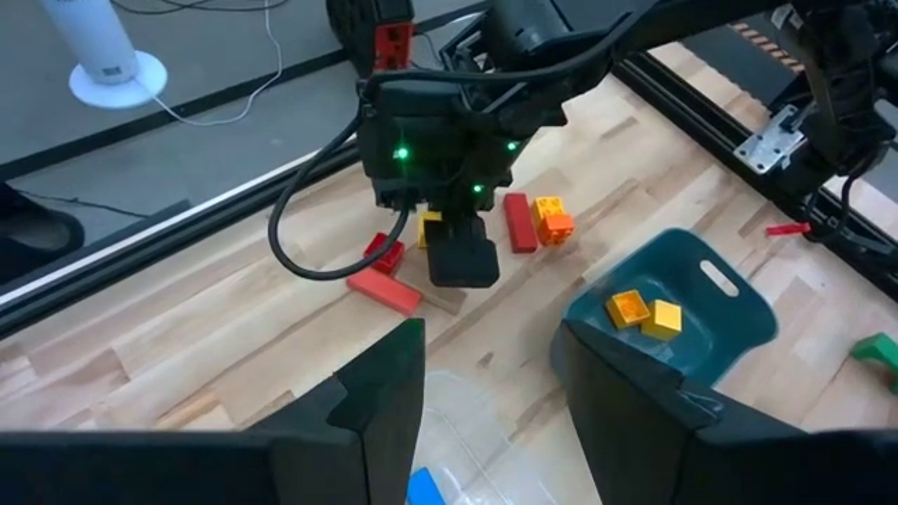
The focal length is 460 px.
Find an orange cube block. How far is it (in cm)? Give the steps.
Pixel: (556, 226)
Endpoints: (538, 229), (573, 229)
Span in the image = 573 - 538 = 35 px
Physical span ~ 3.9 cm
Distance from the camera = focal length * physical span / span in the image = 460 * 3.9 / 35 = 51.3 cm
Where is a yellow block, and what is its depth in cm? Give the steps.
Pixel: (662, 327)
Endpoints: (657, 338), (669, 304)
Span in the image = sqrt((669 - 657)**2 + (338 - 304)**2) = 36 px
Physical span ~ 3.9 cm
Distance from the camera = focal length * physical span / span in the image = 460 * 3.9 / 36 = 49.8 cm
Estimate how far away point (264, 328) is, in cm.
43.5
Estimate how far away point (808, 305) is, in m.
0.559
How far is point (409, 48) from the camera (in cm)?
166.5
